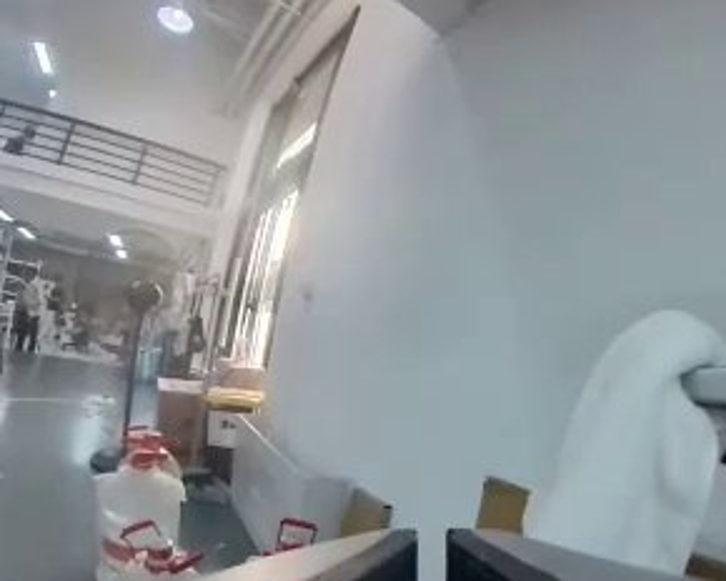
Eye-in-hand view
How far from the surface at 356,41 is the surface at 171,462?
Approximately 2.81 m.
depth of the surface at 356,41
Approximately 2.55 m.
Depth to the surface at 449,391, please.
Approximately 1.02 m.
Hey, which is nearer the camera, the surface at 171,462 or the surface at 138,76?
The surface at 171,462.
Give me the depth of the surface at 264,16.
Approximately 4.53 m.
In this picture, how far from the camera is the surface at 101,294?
Approximately 5.48 m.
